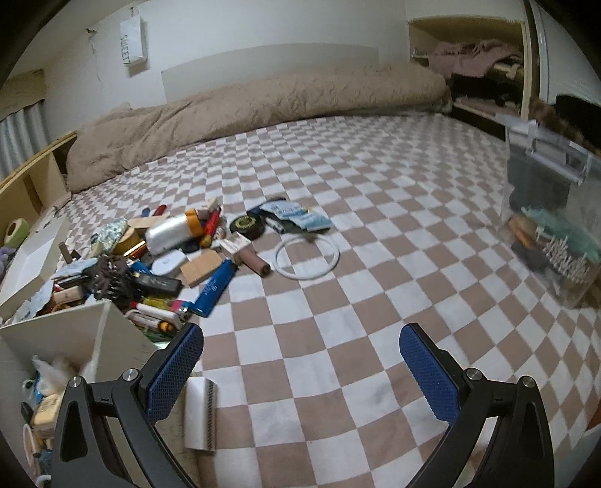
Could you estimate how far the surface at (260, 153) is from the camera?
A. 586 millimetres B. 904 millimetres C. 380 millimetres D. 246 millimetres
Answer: A
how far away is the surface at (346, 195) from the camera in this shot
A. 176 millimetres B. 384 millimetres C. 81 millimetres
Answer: B
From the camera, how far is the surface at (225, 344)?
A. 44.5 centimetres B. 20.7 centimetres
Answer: B
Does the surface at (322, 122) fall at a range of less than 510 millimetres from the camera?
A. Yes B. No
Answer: B
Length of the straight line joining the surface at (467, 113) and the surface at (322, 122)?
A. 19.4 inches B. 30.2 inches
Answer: B
